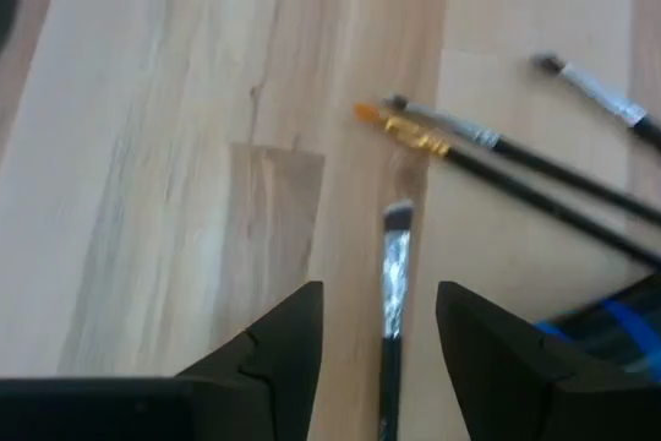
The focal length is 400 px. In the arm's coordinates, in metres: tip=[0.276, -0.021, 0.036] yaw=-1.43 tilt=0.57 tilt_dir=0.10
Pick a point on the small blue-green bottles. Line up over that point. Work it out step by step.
Small blue-green bottles: pixel (655, 311)
Going straight down, the gripper lands at: (375, 299)
Offset right in the picture ≈ 0.094 m
Offset up in the picture ≈ -0.005 m
Picture right, in the arm's axes = (cos(yaw), sin(yaw)) = (cos(-1.43), sin(-1.43)) = (0.140, -0.990)
Picture up, in the arm's axes = (-sin(yaw), cos(yaw)) = (0.990, 0.140)
Move = offset right · picture right + offset up · picture up = 0.094 · (0.140, -0.990) + (-0.005) · (0.990, 0.140) = (0.008, -0.094) m
Goal = tip + move = (0.276, -0.021) + (0.008, -0.094) = (0.284, -0.115) m
Distance to move = √(0.008² + (-0.094)²) = 0.094 m
Lined up to begin with (within 0.02 m)? 0.094 ≥ 0.02, so no
